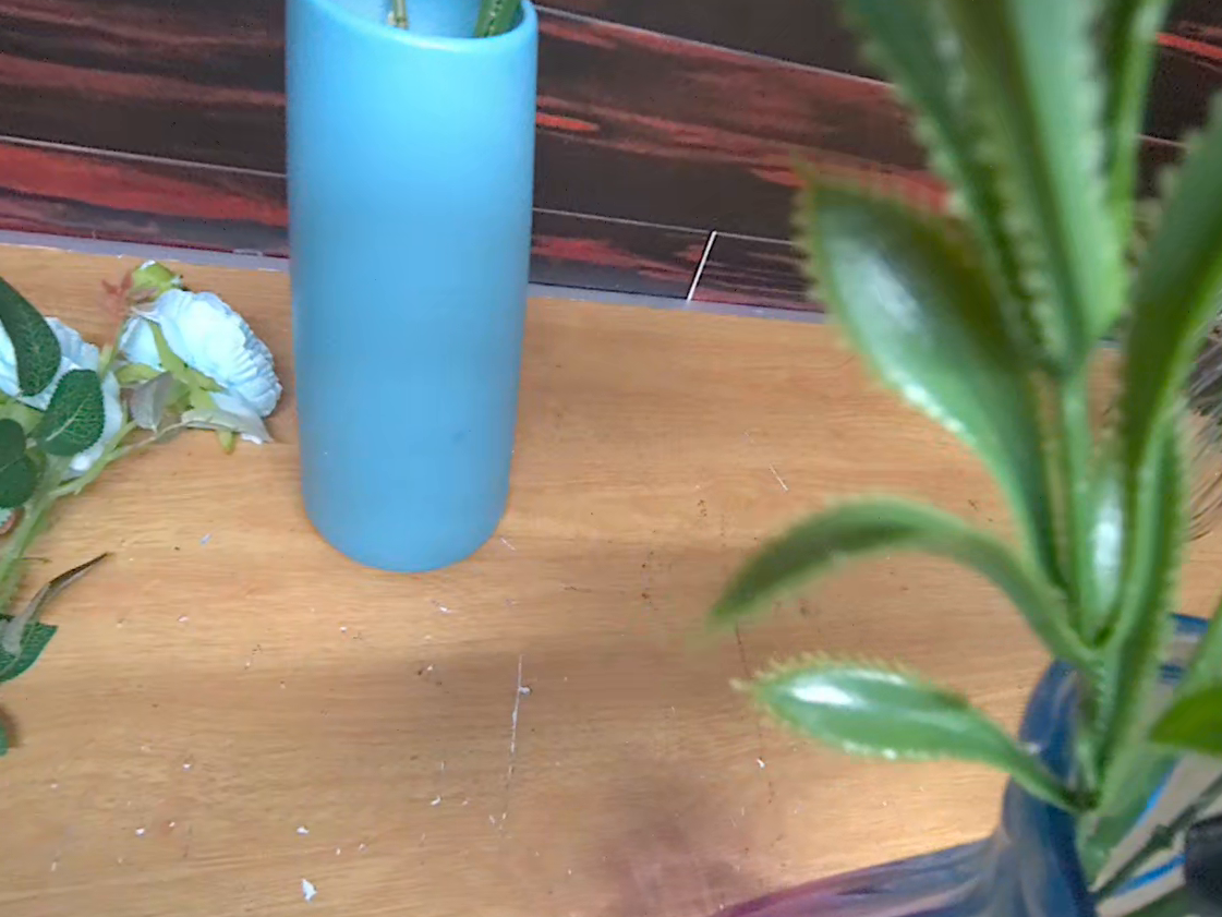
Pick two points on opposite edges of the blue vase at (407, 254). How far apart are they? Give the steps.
Physical span ≈ 8.1 cm
Endpoints: (291, 254), (529, 254)
Span in the image = 529 - 291 = 238 px
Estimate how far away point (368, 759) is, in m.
0.298
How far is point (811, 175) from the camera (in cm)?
50.5
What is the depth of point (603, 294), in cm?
53.5
